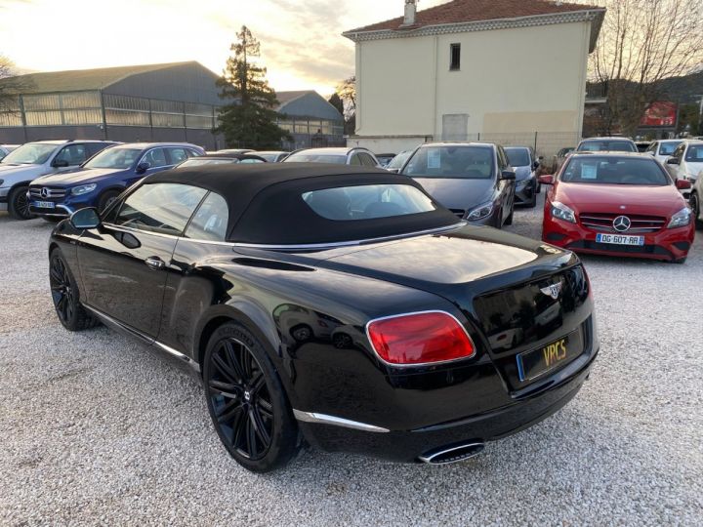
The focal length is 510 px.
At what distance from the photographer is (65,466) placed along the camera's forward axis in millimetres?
2633

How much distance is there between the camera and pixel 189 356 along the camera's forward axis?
2891 mm

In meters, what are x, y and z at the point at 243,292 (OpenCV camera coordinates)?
(-0.52, 0.14, 2.45)

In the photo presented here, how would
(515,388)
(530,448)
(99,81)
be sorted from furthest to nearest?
(99,81)
(530,448)
(515,388)

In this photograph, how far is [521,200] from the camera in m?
12.3

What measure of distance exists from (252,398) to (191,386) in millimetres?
1190

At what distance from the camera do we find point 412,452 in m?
2.05

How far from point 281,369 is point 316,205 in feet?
3.49

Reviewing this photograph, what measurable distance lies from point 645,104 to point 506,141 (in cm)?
1542

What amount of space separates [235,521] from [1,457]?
145 cm

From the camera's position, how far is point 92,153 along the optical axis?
12750 mm

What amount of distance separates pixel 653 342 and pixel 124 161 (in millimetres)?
10160

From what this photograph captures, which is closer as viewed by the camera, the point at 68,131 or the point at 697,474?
the point at 697,474

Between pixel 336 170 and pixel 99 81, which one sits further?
pixel 99 81

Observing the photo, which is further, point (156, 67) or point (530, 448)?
point (156, 67)

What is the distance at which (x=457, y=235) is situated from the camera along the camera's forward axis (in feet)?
9.88

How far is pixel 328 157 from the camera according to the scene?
9844 millimetres

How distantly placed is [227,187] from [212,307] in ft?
2.61

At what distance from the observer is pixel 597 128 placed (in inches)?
1721

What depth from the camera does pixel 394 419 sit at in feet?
6.59

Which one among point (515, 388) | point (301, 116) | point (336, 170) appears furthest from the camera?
point (301, 116)

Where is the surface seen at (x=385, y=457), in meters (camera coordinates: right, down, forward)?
(0.14, 0.81, 2.11)

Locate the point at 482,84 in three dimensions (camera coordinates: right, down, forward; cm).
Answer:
(761, -1039, 2941)
